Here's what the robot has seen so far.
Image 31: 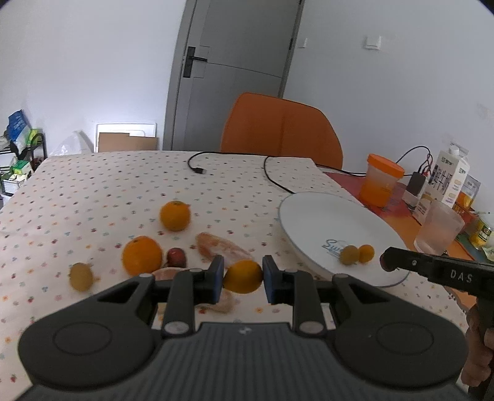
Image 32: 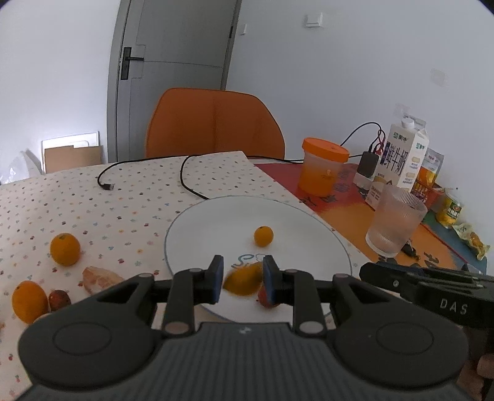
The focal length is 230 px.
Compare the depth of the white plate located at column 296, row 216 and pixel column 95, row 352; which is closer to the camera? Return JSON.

{"result": "pixel column 95, row 352"}

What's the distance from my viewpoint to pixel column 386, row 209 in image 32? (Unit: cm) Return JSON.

{"result_cm": 30.0}

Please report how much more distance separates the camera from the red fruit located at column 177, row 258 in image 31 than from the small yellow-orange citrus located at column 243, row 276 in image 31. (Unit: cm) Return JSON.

{"result_cm": 8.4}

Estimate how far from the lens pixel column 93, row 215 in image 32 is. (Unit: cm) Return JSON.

{"result_cm": 28.3}

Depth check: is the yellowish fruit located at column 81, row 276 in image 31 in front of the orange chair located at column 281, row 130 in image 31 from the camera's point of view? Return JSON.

{"result": true}

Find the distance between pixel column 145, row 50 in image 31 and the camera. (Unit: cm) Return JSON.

{"result_cm": 120.4}

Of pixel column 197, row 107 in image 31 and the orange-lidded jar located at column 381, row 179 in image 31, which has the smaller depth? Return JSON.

{"result": "orange-lidded jar located at column 381, row 179 in image 31"}

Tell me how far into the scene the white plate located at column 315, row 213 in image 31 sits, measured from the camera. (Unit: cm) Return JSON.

{"result_cm": 35.2}

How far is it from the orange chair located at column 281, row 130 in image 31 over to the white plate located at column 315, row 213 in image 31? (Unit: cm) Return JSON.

{"result_cm": 53.0}

